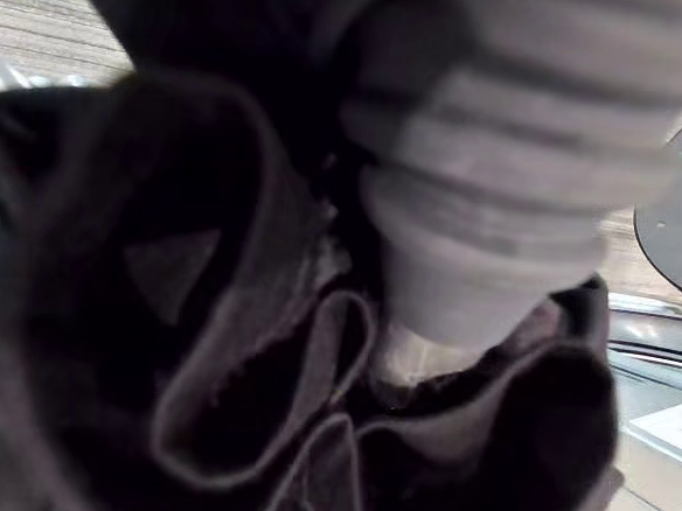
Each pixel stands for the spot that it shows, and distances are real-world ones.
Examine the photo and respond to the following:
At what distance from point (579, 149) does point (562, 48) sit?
0.012 m

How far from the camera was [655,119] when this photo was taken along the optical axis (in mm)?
44

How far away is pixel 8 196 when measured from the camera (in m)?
0.050

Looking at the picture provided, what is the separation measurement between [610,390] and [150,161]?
0.087 meters

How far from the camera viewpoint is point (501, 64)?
41mm

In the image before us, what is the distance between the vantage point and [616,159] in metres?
0.046

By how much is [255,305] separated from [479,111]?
0.137ft

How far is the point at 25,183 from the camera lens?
0.163 ft

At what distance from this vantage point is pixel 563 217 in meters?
0.049

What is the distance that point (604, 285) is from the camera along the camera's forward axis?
0.068 meters

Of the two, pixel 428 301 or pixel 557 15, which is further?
pixel 428 301

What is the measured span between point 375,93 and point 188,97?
2.6 centimetres

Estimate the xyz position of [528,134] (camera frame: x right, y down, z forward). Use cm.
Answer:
(2.3, -1.5, 4.4)

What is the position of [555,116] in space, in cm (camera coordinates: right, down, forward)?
(2.5, -1.6, 4.3)

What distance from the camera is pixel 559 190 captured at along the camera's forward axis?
0.047 meters

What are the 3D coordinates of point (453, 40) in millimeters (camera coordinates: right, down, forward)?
(13, -24, 41)

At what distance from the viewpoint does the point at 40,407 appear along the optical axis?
0.047m
